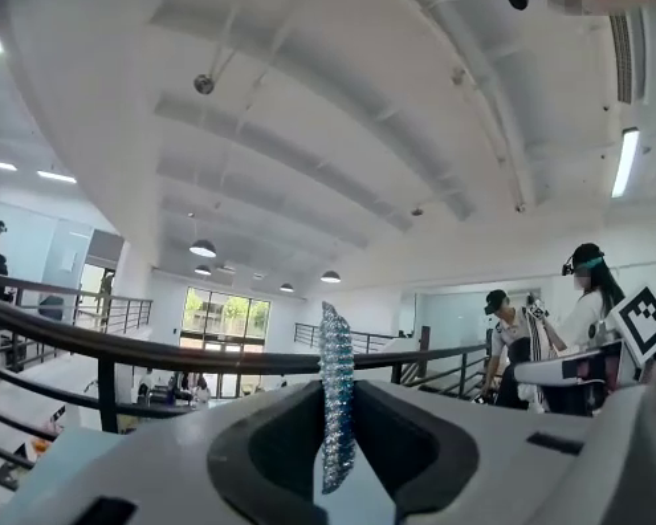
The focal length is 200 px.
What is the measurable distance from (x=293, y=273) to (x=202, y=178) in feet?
14.930

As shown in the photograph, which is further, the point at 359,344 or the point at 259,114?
the point at 359,344

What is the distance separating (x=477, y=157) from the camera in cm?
261.6

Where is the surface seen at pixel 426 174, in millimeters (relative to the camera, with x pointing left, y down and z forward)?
(-1655, -1541, 3116)

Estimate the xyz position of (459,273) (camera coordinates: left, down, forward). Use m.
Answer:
(-2.891, 0.200, 3.927)

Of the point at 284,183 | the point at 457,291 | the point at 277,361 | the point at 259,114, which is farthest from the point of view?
the point at 457,291

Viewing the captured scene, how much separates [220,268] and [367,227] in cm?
487.9

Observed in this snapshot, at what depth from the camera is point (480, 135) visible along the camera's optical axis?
2.124 m

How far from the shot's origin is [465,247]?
3985 mm

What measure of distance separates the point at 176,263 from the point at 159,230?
4.027ft

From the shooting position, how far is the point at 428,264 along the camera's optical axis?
14.869ft

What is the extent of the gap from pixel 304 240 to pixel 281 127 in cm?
348.5

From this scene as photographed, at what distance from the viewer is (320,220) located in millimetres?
5166

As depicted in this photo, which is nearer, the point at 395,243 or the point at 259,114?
the point at 259,114

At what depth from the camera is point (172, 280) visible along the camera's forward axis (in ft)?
18.541

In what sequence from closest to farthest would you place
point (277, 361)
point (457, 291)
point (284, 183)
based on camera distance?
point (277, 361)
point (284, 183)
point (457, 291)

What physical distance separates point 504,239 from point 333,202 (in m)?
3.815

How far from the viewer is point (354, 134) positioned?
2.837m

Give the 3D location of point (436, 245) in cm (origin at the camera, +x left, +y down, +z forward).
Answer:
(-263.6, -44.4, 451.8)

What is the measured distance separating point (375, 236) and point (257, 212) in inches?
128.31

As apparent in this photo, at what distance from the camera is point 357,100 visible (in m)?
2.261

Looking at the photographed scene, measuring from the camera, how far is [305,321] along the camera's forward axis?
6.963 meters

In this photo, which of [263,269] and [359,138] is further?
[263,269]
